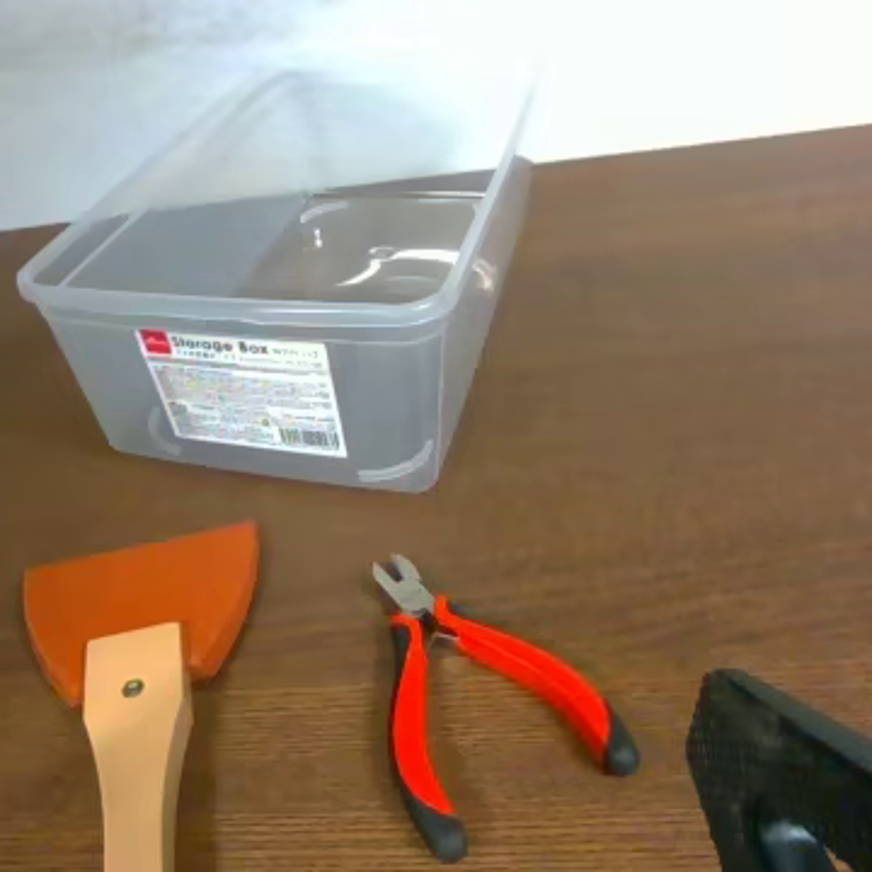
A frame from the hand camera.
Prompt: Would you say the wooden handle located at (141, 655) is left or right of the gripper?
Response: left

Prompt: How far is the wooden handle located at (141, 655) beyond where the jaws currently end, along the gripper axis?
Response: 0.143 m

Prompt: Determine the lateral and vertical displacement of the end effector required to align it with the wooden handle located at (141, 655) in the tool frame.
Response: left 0.064 m, down 0.118 m

